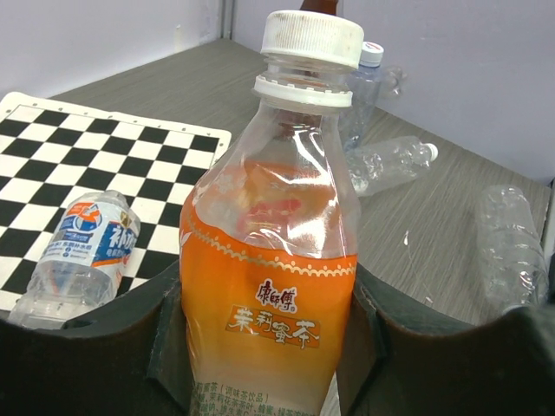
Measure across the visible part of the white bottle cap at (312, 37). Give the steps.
Physical size ≈ 2.7 cm
Endpoints: (265, 29), (360, 45)
Apparent size = √((360 - 265)² + (45 - 29)²) = 96 px
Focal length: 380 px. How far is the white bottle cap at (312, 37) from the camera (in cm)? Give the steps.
Distance from the camera = focal length × physical size / apparent size = 380 × 2.7 / 96 = 10.7 cm
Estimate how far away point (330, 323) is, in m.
0.093
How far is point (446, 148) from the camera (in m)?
0.646
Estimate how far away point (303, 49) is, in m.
0.099
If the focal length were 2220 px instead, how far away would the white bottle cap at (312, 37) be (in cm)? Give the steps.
Distance from the camera = focal length × physical size / apparent size = 2220 × 2.7 / 96 = 62.4 cm
